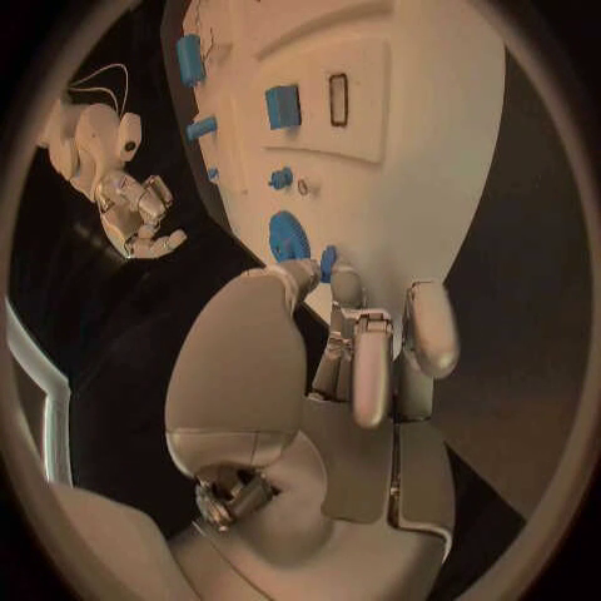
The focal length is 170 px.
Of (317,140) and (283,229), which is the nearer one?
(317,140)

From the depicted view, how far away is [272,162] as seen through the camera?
16.2cm

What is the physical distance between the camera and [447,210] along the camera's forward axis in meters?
0.072

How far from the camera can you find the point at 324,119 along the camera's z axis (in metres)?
0.091

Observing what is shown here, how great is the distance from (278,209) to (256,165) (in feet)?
0.185

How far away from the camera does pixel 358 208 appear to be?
4.86 inches

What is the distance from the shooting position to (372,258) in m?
0.140

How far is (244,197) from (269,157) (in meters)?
0.117

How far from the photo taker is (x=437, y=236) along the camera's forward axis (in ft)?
0.280

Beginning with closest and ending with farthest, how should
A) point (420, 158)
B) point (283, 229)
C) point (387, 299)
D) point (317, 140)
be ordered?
1. point (420, 158)
2. point (317, 140)
3. point (387, 299)
4. point (283, 229)

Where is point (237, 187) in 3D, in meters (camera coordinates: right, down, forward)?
(-0.105, -0.144, 0.230)

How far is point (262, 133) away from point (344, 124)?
0.103 m

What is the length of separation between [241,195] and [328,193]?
0.196 meters

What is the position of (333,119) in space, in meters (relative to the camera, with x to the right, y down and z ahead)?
(0.019, -0.096, 0.085)

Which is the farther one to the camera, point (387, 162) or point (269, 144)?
point (269, 144)

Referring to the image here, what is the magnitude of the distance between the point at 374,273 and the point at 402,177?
0.075 meters

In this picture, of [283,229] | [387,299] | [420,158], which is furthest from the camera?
[283,229]

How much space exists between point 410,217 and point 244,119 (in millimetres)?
189

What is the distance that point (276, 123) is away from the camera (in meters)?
0.093

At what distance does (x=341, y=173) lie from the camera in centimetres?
11.6

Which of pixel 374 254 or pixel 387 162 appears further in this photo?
pixel 374 254

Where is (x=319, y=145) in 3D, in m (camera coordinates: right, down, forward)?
(0.012, -0.095, 0.108)

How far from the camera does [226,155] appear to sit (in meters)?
0.205
